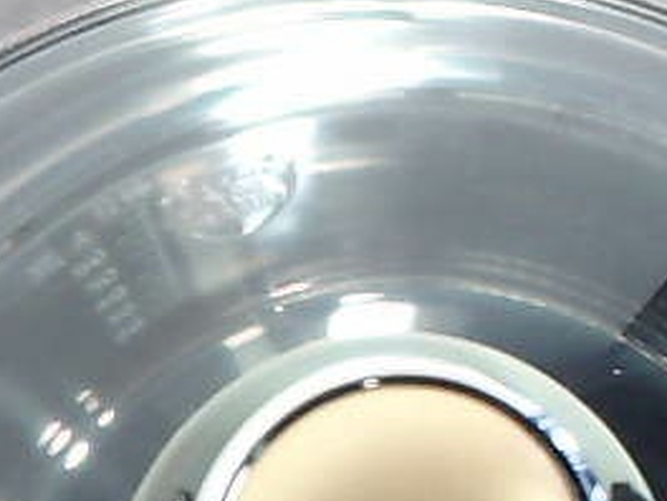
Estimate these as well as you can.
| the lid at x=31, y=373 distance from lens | 20.4 centimetres |
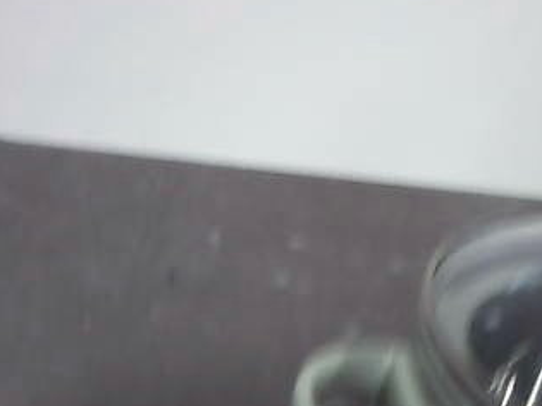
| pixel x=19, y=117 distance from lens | 76.7 centimetres |
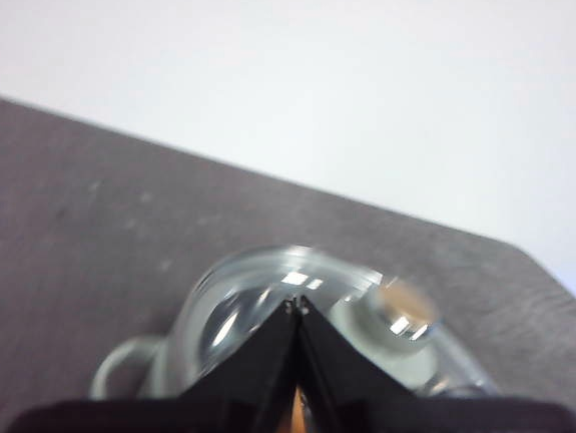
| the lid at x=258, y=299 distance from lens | 34.6 centimetres |
